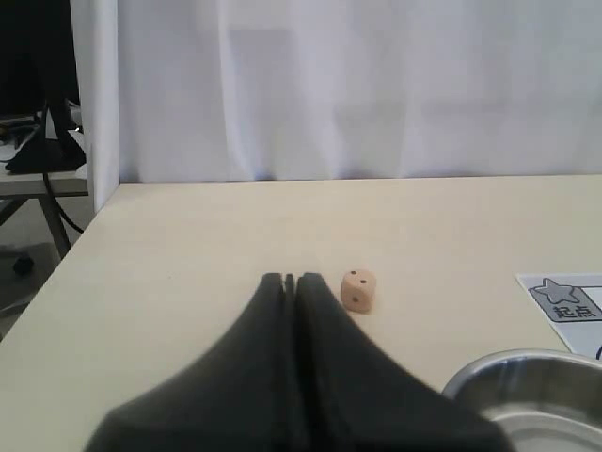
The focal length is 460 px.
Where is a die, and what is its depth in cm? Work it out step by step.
Pixel: (358, 286)
Edges: (354, 311), (361, 269)
Span in pixels = √((361 − 354)² + (311 − 269)²) = 43 px
Physical span ≈ 3.9 cm
Depth = focal length × physical span / span in pixels = 460 × 3.9 / 43 = 41.7 cm
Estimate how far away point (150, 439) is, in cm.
4.9
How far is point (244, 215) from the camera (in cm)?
60.5
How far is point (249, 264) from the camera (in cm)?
50.7
